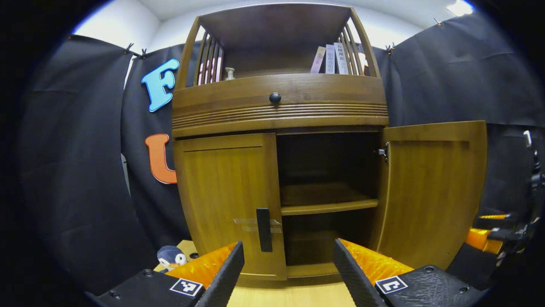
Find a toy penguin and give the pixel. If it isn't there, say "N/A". (172, 255)
